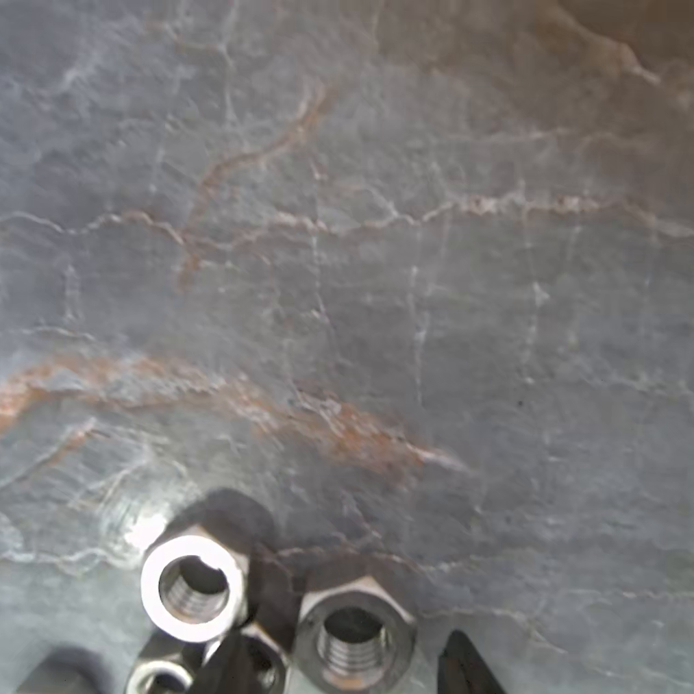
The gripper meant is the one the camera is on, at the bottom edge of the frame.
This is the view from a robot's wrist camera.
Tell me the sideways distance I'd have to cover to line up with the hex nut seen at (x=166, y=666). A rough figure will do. Something like 4 centimeters left.
